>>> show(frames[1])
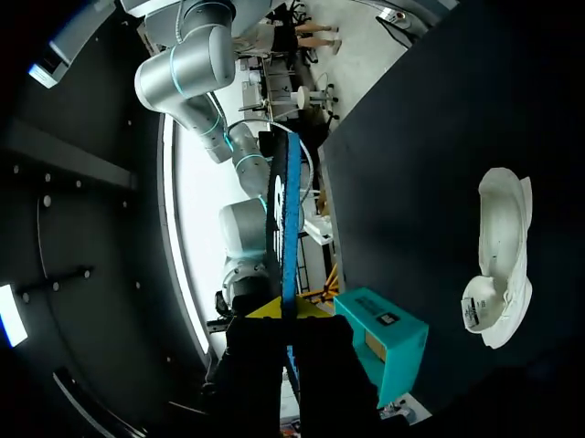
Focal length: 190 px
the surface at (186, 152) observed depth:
2.90 m.
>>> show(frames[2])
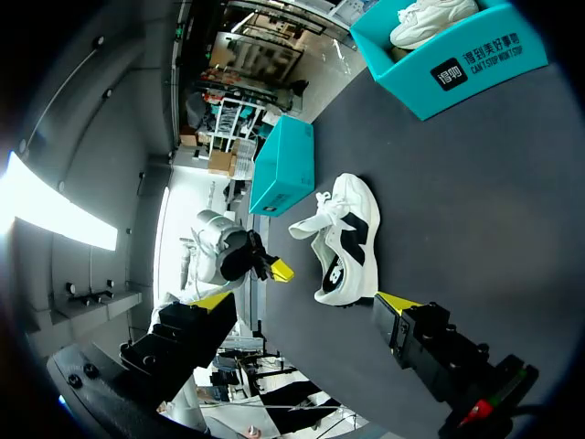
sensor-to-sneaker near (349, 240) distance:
0.36 m.
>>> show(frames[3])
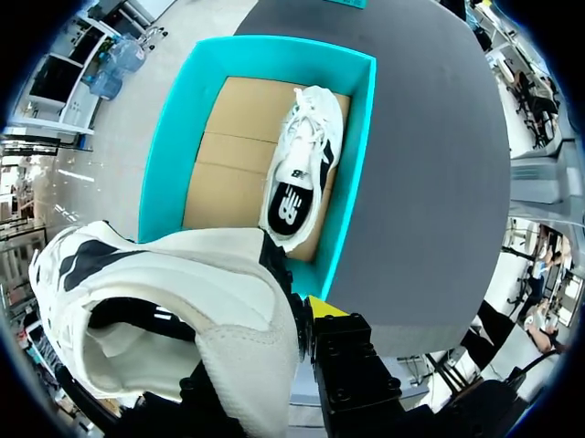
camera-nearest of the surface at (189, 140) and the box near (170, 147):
The box near (170, 147).
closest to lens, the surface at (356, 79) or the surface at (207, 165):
The surface at (356, 79).
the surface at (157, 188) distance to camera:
0.26 m.
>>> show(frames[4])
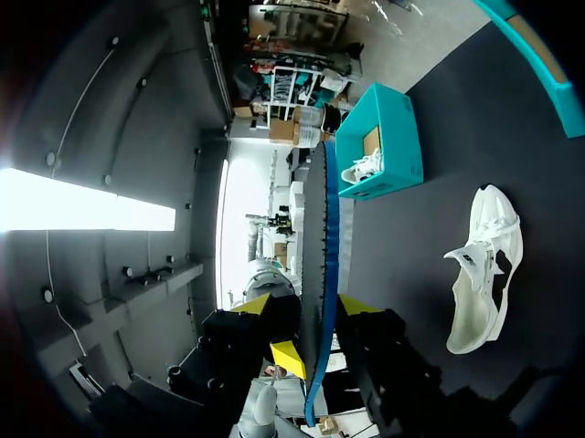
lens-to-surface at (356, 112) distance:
0.59 m.
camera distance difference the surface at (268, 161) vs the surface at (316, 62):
2.38 m.
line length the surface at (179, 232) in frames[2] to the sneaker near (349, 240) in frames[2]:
4.94 m.
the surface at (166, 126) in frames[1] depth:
2.53 m.
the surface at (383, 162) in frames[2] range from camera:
0.38 m.
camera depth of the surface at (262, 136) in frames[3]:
0.34 m.
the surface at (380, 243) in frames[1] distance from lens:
0.57 m.
